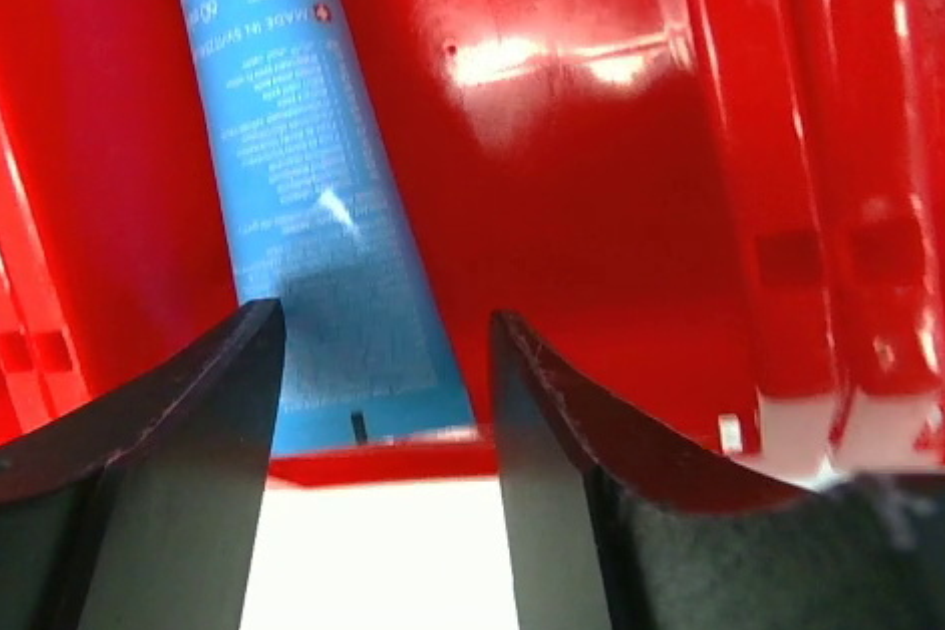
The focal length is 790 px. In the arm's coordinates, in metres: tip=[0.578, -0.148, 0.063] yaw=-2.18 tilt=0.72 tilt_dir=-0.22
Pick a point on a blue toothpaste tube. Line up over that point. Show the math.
Blue toothpaste tube: pixel (318, 229)
Where the gripper would land: (382, 324)
Gap right in the image ≈ -0.013 m
Gap up in the image ≈ 0.017 m
Image right, in the arm's axes = (cos(yaw), sin(yaw)) = (cos(-2.18), sin(-2.18)) = (-0.572, -0.820)
Image up, in the arm's axes = (-sin(yaw), cos(yaw)) = (0.820, -0.572)
Move = gap right × image right + gap up × image up = -0.013 × (-0.572, -0.820) + 0.017 × (0.820, -0.572) = (0.021, 0.001) m
New position = tip + move = (0.578, -0.148) + (0.021, 0.001) = (0.599, -0.147) m
Length of the move = √(0.021² + 0.001²) = 0.021 m
Already lined up (within 0.02 m)? 0.021 ≥ 0.02, so no
